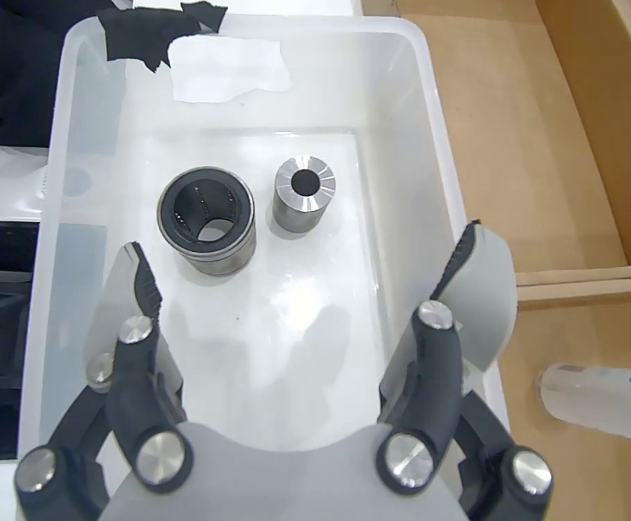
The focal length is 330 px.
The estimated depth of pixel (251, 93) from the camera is 21.6 centimeters.
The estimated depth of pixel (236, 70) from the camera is 19.3 centimeters.
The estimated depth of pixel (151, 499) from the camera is 5.4 centimeters.
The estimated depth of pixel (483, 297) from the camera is 9.2 centimeters.
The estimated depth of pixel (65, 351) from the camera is 13.8 centimeters.
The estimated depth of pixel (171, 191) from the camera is 17.3 centimeters.
